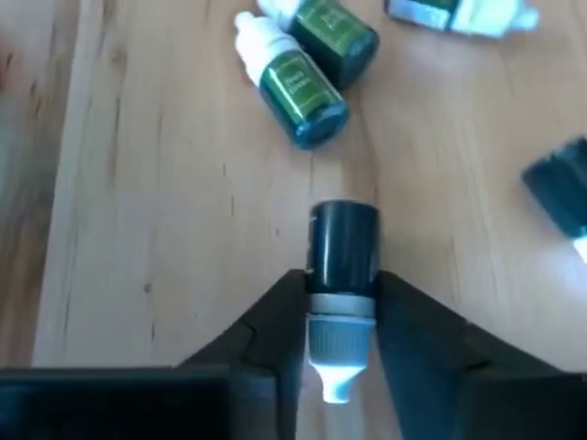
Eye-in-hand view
depth reading for the spot at pixel (38, 59) (cm):
14
the white cap at (340, 341) z distance from camera (cm):
9
the spot at pixel (40, 416) distance to camera (cm):
4
true distance the white cap at (340, 341) to the spot at pixel (330, 185) (cm):
5
